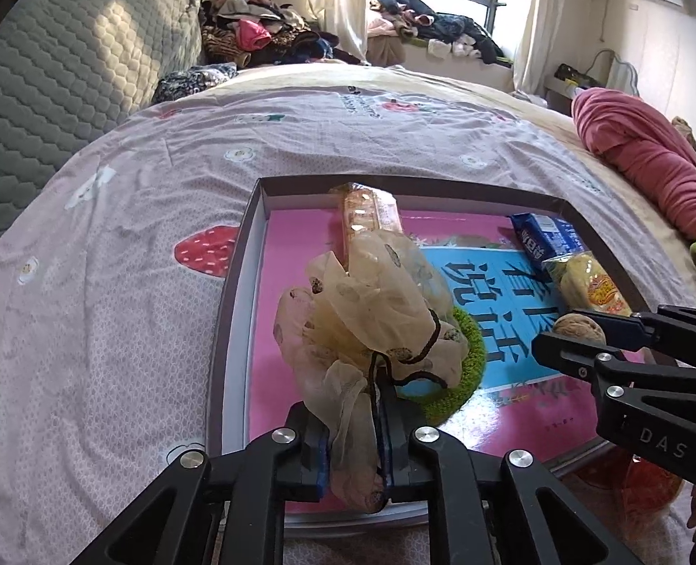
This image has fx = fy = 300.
1. Guess how far point (x=189, y=366) is from the lens. Roughly is fine.
15 cm
2. Guess how far point (x=179, y=185) is from the lens. Roughly is fine.
26 cm
3. Guess how far point (x=126, y=231) is from the lens. Roughly is fine.
22 cm
4. Guess how far point (x=201, y=91) is from the lens. Roughly is fine.
75 cm
5. Guess how far point (x=210, y=103) is from the lens. Roughly is fine.
48 cm
6. Guess how far point (x=589, y=336) is from the lens. Roughly is fine.
12 cm
7. At what distance from the camera does point (x=554, y=239) appear? Roughly is fine.
21 cm
8. what is distance between point (x=201, y=91) and point (x=179, y=185)
Roughly is fine.
77 cm
